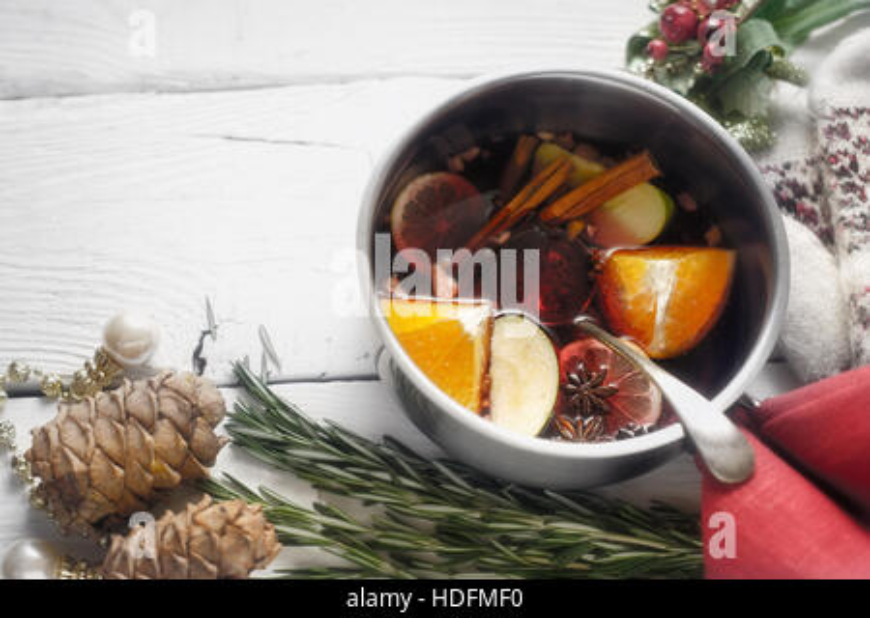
Q1. Which is at a greater distance from the camera, the metal spoon or the cinnamon stick at (602, 188)?
A1. the cinnamon stick

Q2. is the orange slice at (666, 296) thinner than 100mm across
Write 1 for yes and 0 for no.
A2. 1

Q3. The pine cone at (124, 449): how wide?
A3. 52mm

Q4. Depth estimate for the pine cone at (124, 449), please.
A4. 559mm

Q5. Is the cinnamon stick at (602, 188)'s width bigger than 29mm? Write 1 for yes and 0 for no.
A5. 0

Q6. Judging by the image, how wide do you think the stainless steel pot is?
A6. 178mm

Q7. How far away from the viewer does the stainless steel pot sit?
A7. 576mm

Q8. Before I go further, how long is the pine cone at (124, 449)?
A8. 89mm

